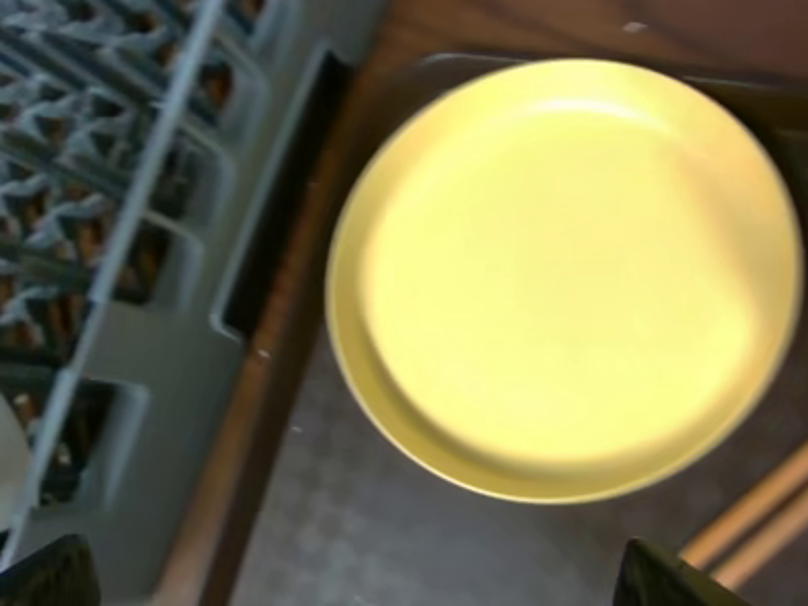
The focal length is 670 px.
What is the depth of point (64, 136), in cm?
40.8
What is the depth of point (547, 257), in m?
0.29
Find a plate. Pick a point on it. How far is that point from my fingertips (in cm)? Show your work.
Where the fingertips would meet: pixel (346, 597), depth: about 9.5 cm
Plate: pixel (566, 266), depth: about 28.7 cm
Forward = object depth - fingertip depth = 28.7 - 9.5 = 19.2 cm
Right of the fingertips: about 9.4 cm
Down from the fingertips: about -7.2 cm
Straight-line distance = sqrt(forward^2 + right^2 + down^2) = sqrt(19.2^2 + 9.4^2 + (-7.2)^2) = 22.6 cm
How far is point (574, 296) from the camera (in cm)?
28.4
